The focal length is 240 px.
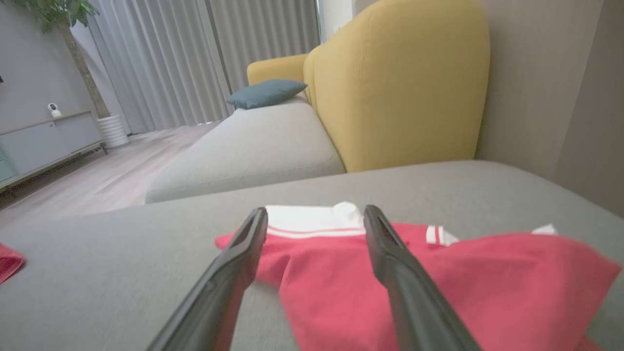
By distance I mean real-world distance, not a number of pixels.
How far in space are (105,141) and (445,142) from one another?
356.4 centimetres

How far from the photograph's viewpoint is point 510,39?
0.46 meters

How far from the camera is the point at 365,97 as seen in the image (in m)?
0.51

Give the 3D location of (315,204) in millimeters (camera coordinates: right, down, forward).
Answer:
(4, 14, 353)

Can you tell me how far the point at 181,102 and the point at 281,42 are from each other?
1660mm

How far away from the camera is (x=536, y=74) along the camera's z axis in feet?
1.38

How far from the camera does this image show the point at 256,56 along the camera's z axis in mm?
3288

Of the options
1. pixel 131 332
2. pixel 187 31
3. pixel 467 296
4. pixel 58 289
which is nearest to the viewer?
pixel 467 296

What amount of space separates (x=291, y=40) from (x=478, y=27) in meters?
3.34

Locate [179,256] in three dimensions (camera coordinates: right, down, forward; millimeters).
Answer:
(-159, 74, 286)

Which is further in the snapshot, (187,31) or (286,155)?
(187,31)

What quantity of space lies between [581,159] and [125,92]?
14.830ft

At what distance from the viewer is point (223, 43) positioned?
3.19m

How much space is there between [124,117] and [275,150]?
3.98 metres

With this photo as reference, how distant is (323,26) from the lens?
2802 mm

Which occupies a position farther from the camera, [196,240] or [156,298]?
[196,240]

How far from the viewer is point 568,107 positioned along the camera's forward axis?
1.238 feet

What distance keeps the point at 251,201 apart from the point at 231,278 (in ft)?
1.08

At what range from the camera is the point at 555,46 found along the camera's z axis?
1.239 ft

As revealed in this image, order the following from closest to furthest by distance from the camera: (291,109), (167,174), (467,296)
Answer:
(467,296)
(167,174)
(291,109)

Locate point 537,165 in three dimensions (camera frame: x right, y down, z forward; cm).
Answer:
(43.6, -5.6, 45.0)

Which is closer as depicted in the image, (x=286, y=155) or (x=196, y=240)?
(x=196, y=240)

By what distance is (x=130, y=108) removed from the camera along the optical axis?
3.45m
